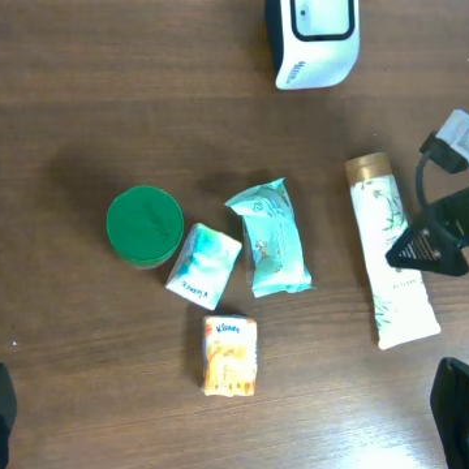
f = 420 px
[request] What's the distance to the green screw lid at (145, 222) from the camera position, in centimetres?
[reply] 36.2 centimetres.
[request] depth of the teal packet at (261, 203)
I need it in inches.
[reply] 16.5 inches.
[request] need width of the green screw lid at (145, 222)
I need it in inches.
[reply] 2.6 inches.
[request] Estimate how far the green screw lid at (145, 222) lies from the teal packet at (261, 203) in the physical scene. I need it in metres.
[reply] 0.120 metres.
